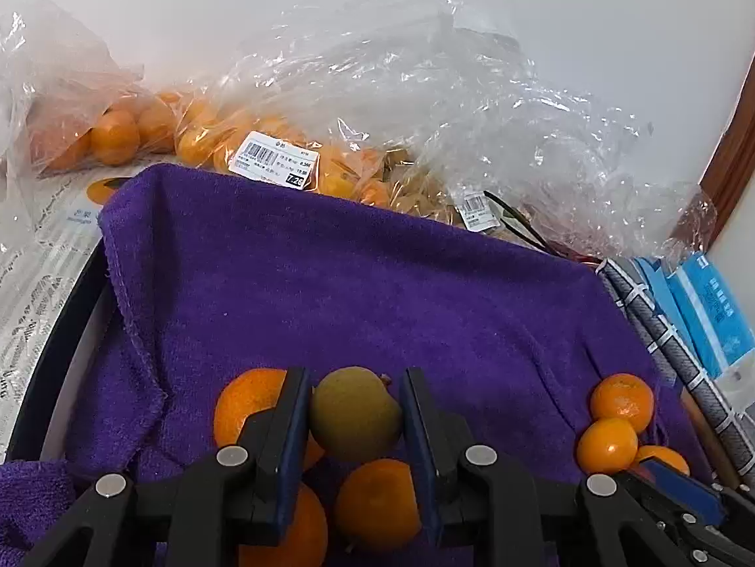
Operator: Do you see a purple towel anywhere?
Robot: Yes.
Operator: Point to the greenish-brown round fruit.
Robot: (355, 415)
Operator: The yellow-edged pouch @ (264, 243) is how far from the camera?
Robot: Not in this picture.
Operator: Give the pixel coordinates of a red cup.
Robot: No red cup visible.
